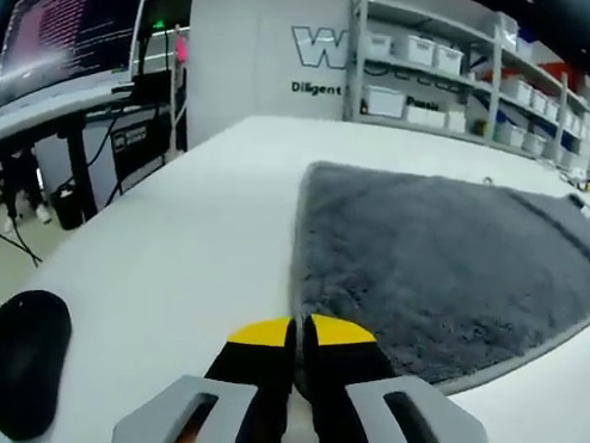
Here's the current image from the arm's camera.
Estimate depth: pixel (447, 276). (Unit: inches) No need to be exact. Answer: Roughly 6 inches.
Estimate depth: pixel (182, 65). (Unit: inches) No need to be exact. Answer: Roughly 88 inches.
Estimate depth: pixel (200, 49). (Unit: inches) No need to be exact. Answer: Roughly 90 inches.
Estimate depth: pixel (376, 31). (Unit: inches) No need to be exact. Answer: Roughly 85 inches.
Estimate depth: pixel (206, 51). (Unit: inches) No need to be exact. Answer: Roughly 91 inches.
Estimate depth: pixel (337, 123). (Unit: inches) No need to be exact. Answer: Roughly 36 inches.
